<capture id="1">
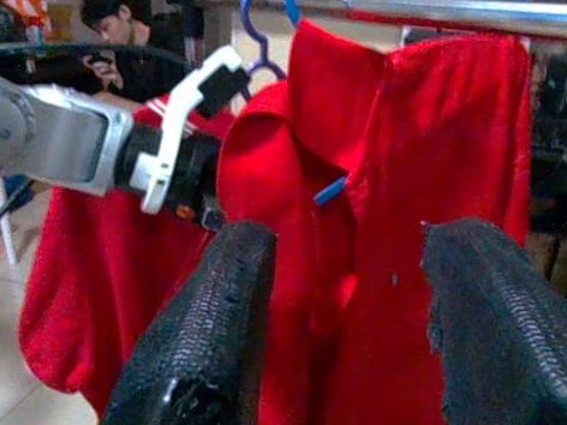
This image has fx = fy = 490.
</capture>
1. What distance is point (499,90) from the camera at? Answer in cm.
About 33.2 cm.
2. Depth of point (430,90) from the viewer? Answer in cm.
Around 33.8 cm.
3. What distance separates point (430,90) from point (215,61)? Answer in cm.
I get 15.2 cm.
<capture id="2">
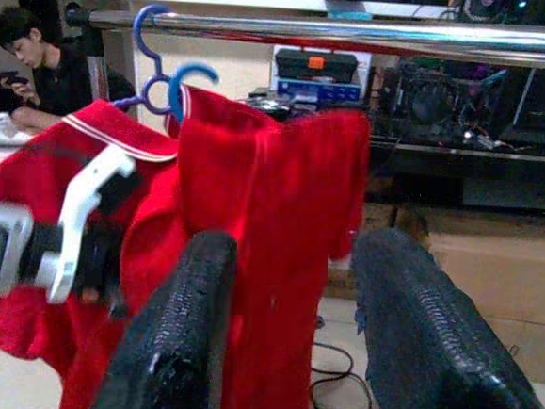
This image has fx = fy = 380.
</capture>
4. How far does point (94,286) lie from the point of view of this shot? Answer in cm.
28.7 cm, roughly.
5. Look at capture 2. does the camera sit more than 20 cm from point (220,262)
Nope
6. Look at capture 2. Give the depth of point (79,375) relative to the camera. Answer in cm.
It's 37.6 cm away.
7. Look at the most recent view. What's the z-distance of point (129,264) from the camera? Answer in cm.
It's about 28.3 cm away.
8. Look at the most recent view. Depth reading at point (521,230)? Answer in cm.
Roughly 96.3 cm.
